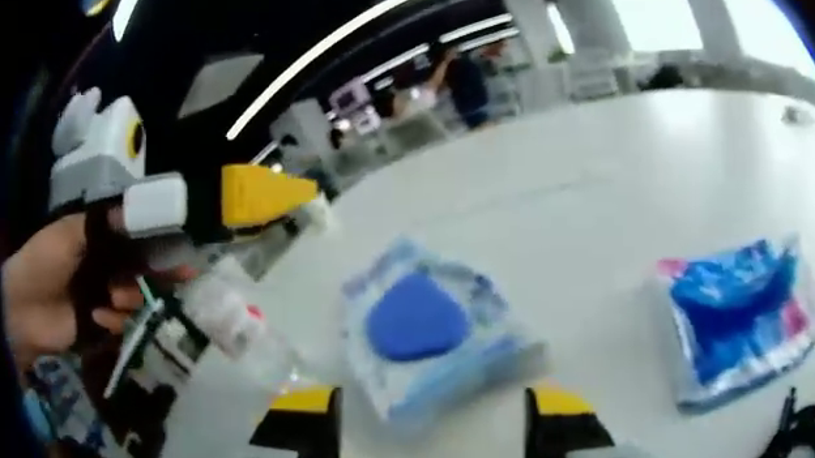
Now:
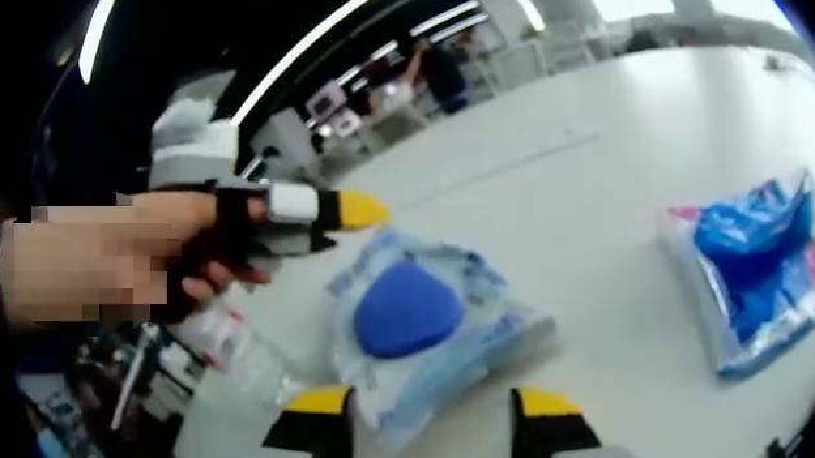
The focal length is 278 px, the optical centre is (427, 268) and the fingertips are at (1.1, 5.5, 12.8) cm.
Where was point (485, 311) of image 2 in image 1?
[488, 329]
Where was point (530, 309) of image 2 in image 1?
[528, 333]
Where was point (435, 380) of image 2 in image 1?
[439, 385]
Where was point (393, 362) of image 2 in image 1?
[402, 365]
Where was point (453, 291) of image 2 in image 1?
[462, 308]
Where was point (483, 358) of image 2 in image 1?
[483, 371]
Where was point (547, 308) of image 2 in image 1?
[543, 334]
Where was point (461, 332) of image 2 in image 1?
[465, 346]
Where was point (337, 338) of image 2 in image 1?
[351, 338]
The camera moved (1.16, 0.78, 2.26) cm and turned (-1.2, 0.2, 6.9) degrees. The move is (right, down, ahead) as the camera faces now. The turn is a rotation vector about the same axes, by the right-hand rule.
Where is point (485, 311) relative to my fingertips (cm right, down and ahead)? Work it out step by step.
Same point in image 1: (488, 329)
Lens distortion: small
With the camera's turn undone = (488, 329) rotated by (1.2, -0.2, -6.9) degrees = (493, 315)
Shift in x = 493 - 485 = 8 px, too small to triangulate
Depth ≈ 15.8 cm
Right of the camera = (x - centre x) × depth / focal length = (485 - 427) × 15.8 / 278 = 3.3 cm
Down from the camera = (y - centre y) × depth / focal length = (311 - 268) × 15.8 / 278 = 2.4 cm
From the fingertips = (right, down, depth) - fingertips = (3.3, 2.4, 15.8) - (1.1, 5.5, 12.8) = (2.2, -3.1, 3.0) cm
Between the fingers? no
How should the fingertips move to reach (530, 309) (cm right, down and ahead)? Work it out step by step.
Same point in image 1: (528, 333)
Lens distortion: small
With the camera's turn undone = (528, 333) rotated by (1.2, -0.2, -6.9) degrees = (533, 314)
Shift in y = 314 - 309 = 5 px, too small to triangulate
Depth ≈ 13.6 cm
Right of the camera ≈ 5.3 cm
Down from the camera ≈ 2.2 cm
From the fingertips = (right, down, depth) - fingertips = (5.3, 2.2, 13.6) - (1.1, 5.5, 12.8) = (4.2, -3.3, 0.8) cm
Between the fingers? no
